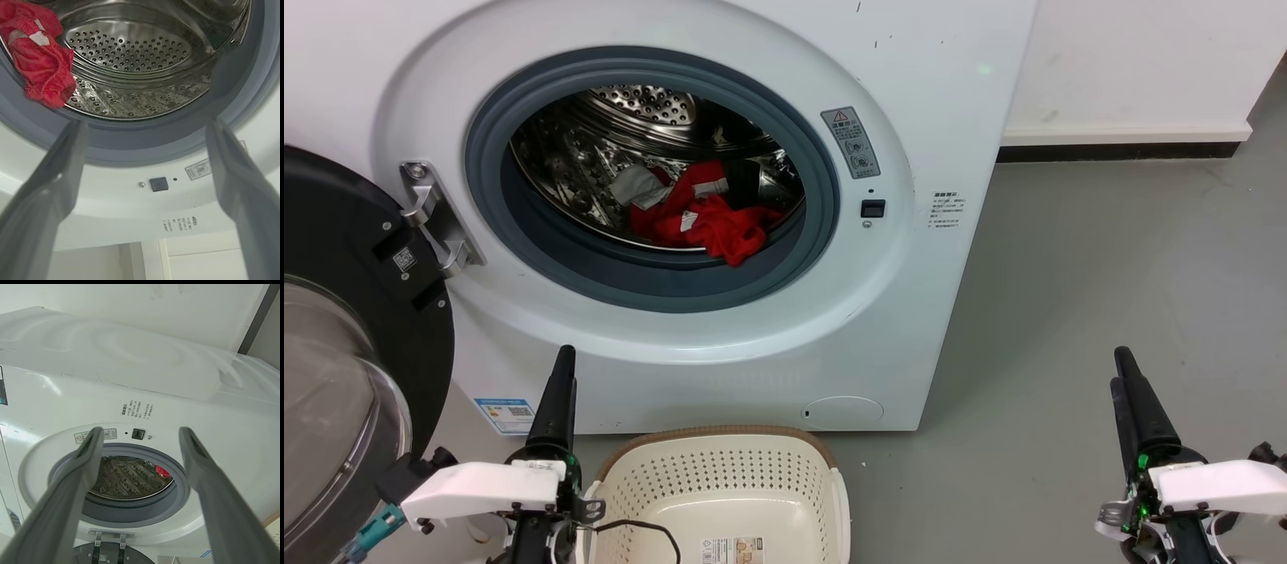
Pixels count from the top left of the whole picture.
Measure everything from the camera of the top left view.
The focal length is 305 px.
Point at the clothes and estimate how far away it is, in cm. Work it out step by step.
Pixel: (35, 60)
Opposite edges: (12, 57), (56, 38)
Size in pixels = √((56 - 12)² + (57 - 38)²) = 48 px
Actual size ≈ 6.3 cm
Distance = focal length × actual size / size in pixels = 305 × 6.3 / 48 = 40.0 cm
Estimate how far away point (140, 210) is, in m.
0.42
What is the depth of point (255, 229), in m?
0.07
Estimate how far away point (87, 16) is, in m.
0.67
